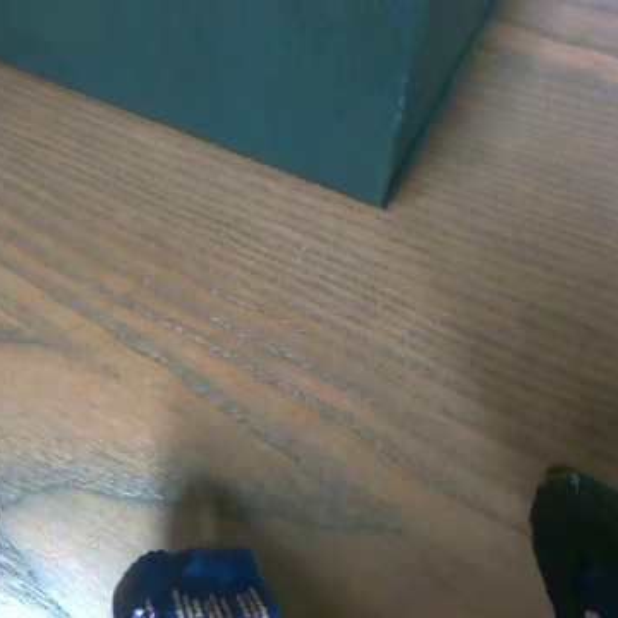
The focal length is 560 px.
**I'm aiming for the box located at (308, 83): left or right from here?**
Right.

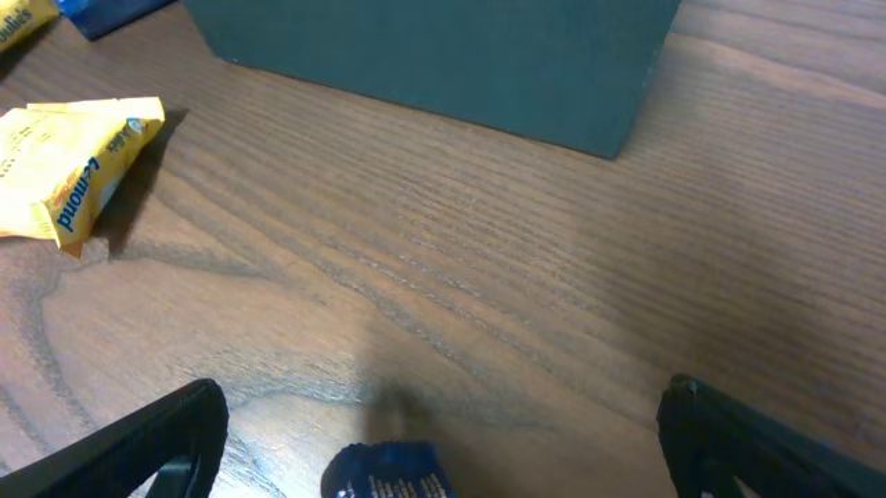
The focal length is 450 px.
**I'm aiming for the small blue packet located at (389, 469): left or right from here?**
Left.

